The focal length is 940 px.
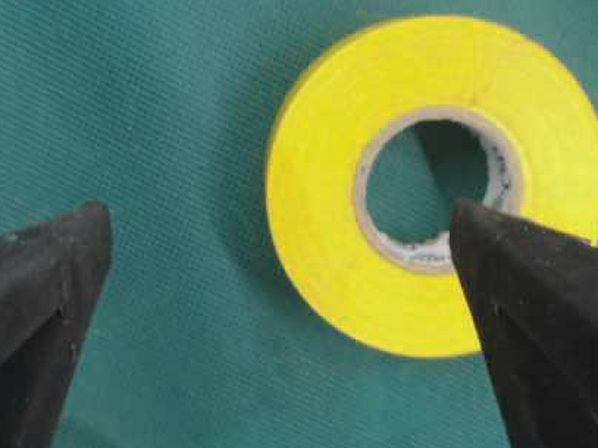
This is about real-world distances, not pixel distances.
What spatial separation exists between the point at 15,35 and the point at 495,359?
129 millimetres

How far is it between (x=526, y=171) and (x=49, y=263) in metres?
0.11

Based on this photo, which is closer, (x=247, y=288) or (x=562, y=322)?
(x=562, y=322)

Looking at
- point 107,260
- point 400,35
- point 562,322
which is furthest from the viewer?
point 400,35

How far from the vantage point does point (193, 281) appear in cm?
22.2

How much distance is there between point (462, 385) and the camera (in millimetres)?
232

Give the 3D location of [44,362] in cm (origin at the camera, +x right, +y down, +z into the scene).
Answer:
(-3.8, 2.0, 13.8)

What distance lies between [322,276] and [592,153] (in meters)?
0.06

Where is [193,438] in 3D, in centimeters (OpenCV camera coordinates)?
(-2.6, 5.2, 23.0)

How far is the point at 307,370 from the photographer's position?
8.99 inches

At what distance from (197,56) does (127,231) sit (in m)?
0.04

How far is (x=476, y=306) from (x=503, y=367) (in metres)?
0.01

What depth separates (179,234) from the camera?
0.720ft

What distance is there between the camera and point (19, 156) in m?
0.21

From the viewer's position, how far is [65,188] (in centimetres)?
21.5

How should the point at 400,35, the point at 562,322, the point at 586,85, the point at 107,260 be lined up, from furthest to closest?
the point at 586,85 > the point at 400,35 > the point at 107,260 > the point at 562,322

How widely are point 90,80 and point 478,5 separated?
0.09 meters

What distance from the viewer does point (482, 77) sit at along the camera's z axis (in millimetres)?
199

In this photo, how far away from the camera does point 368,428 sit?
0.23 metres

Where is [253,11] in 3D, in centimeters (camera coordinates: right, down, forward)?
(-1.0, -4.8, 21.0)

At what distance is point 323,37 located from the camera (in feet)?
0.70

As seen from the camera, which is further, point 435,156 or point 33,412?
point 435,156

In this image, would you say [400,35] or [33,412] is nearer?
[33,412]
